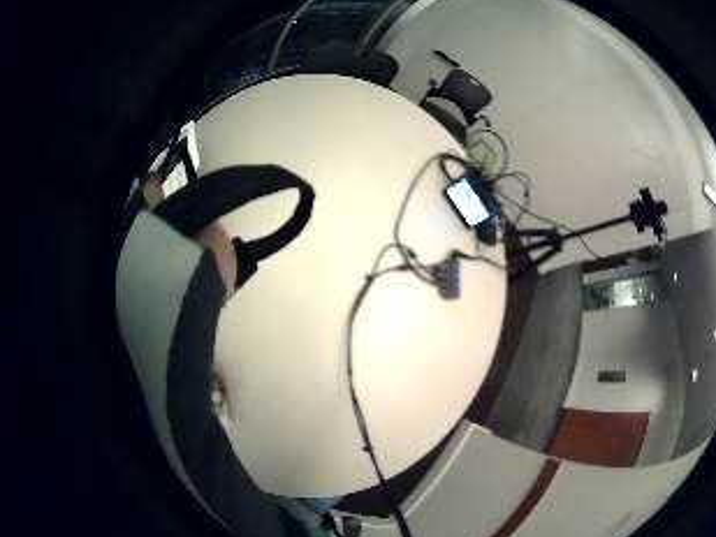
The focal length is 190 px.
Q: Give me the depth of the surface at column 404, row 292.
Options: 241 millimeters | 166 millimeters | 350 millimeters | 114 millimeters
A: 350 millimeters
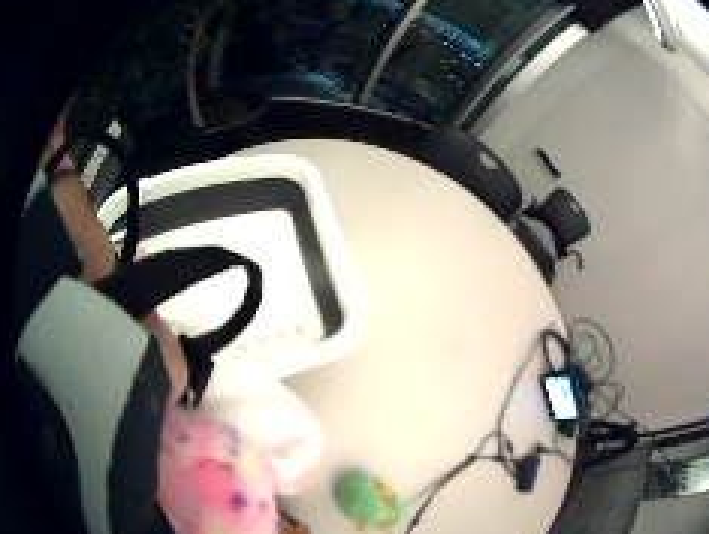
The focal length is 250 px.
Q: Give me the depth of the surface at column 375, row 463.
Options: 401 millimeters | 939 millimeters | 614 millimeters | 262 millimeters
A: 262 millimeters
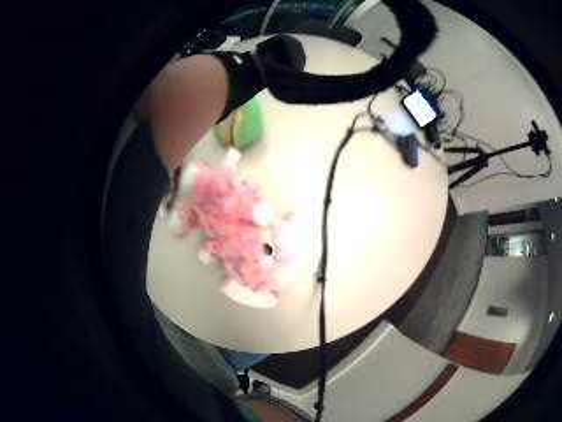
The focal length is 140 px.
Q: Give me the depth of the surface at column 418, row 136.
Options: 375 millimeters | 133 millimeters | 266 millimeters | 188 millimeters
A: 375 millimeters
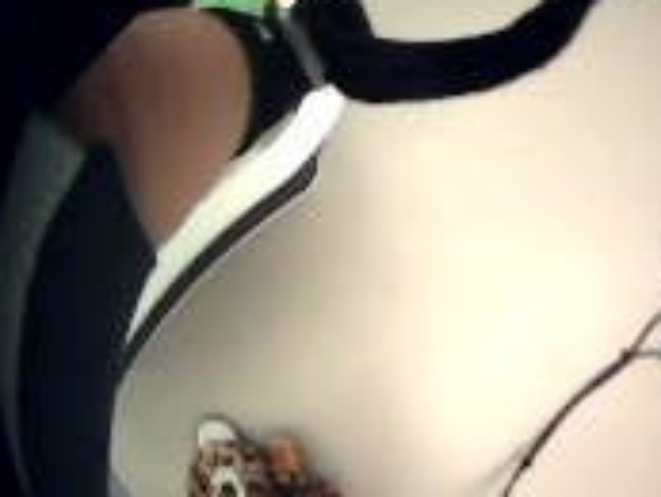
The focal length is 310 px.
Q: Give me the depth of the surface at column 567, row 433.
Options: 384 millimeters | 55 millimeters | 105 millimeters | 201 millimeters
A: 201 millimeters
